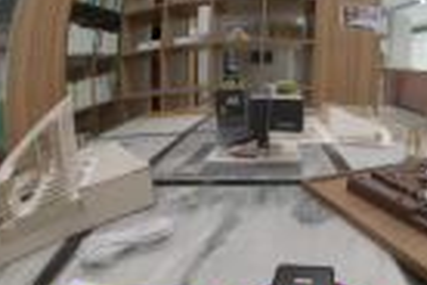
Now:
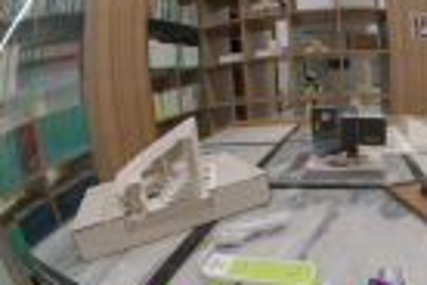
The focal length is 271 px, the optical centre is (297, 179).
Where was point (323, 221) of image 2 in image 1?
[218, 229]
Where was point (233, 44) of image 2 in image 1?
[154, 31]
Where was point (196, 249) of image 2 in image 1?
[63, 268]
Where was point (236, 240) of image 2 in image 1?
[104, 257]
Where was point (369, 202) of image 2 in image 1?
[280, 203]
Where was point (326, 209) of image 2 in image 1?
[223, 212]
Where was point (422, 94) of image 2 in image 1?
[346, 86]
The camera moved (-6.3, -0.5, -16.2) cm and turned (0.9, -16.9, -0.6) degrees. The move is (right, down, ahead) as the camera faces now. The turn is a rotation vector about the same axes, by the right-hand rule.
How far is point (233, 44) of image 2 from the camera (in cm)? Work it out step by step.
Same point in image 1: (154, 31)
Lens distortion: too large to triangulate
Depth by eye ≈ 367.0 cm
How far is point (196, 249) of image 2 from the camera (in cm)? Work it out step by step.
Same point in image 1: (63, 268)
Lens distortion: too large to triangulate
Depth by eye ≈ 55.1 cm
